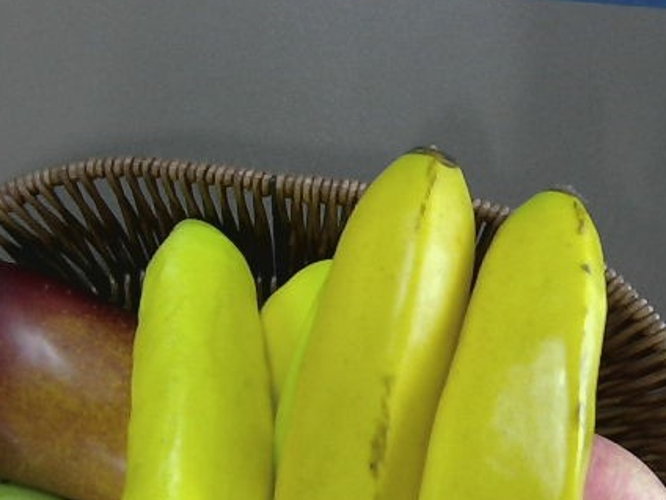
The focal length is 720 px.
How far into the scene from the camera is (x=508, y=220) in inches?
8.14

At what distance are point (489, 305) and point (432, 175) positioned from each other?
4.1 centimetres

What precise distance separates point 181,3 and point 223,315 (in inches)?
5.83

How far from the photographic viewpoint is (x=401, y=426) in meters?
0.177

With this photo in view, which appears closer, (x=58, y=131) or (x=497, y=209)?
(x=497, y=209)

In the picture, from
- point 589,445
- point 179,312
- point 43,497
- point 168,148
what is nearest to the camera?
point 589,445

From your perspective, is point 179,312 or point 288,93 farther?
point 288,93

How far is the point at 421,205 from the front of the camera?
193 mm

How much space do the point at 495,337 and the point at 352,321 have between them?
0.122ft

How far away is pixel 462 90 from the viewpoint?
285 mm

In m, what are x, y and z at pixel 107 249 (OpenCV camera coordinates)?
(-0.085, 0.000, 0.283)

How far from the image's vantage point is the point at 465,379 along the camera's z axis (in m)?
0.174

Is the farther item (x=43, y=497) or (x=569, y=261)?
(x=43, y=497)

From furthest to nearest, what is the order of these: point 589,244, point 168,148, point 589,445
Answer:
1. point 168,148
2. point 589,244
3. point 589,445

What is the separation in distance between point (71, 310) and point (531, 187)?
0.172 meters

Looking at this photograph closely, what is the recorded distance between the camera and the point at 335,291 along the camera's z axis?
7.74 inches

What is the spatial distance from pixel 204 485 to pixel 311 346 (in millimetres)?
45

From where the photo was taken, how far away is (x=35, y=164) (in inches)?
12.13

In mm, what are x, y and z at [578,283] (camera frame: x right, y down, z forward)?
(62, 9, 180)

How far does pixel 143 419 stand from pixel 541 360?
109 millimetres

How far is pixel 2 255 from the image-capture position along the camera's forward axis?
0.920ft

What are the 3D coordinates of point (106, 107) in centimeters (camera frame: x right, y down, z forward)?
(-9.2, -5.8, 30.5)

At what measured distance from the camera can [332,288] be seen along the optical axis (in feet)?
0.653
